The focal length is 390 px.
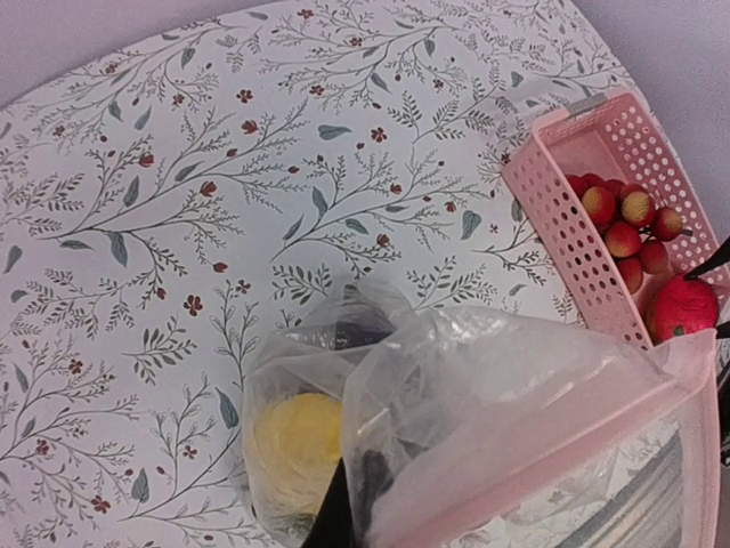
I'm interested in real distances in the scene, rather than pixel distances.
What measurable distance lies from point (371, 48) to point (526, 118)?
0.20 meters

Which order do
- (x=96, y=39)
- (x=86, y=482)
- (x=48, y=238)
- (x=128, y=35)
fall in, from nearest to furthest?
(x=86, y=482)
(x=48, y=238)
(x=96, y=39)
(x=128, y=35)

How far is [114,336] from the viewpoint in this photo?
0.29m

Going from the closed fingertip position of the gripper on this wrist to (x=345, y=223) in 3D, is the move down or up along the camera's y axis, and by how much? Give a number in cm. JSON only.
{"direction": "up", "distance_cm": 9.2}

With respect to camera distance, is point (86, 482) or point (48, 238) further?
point (48, 238)

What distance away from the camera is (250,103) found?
0.36 m

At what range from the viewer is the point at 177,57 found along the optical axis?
355 mm

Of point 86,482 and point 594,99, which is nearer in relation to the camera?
point 86,482

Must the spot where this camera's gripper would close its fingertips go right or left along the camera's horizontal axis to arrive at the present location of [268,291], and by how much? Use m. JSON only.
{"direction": "left", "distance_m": 0.078}

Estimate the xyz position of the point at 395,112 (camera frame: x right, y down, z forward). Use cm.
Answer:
(3.5, -16.2, 38.1)

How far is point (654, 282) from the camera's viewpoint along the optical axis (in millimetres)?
393

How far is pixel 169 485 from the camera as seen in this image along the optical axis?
0.872ft

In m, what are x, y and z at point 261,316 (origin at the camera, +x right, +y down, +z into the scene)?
(-0.082, 0.039, 0.313)

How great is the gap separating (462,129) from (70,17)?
0.45 metres

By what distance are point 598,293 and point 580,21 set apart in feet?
1.67

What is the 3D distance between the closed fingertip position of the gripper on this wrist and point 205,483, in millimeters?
255

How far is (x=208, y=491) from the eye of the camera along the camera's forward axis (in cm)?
27.1

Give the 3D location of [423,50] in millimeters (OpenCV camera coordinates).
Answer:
(74, -260, 411)

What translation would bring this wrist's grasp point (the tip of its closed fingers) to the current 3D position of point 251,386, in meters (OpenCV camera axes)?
(-0.089, 0.043, 0.203)

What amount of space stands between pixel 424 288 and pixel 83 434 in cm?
33.7

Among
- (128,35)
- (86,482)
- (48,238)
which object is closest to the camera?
(86,482)

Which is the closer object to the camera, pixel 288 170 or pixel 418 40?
pixel 288 170

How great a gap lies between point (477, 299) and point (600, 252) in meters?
0.12

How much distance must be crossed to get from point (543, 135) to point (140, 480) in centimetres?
48.6

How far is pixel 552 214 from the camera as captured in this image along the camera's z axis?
1.106 ft

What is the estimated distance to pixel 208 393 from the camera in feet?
0.95

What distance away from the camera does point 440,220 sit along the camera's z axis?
36.1 cm
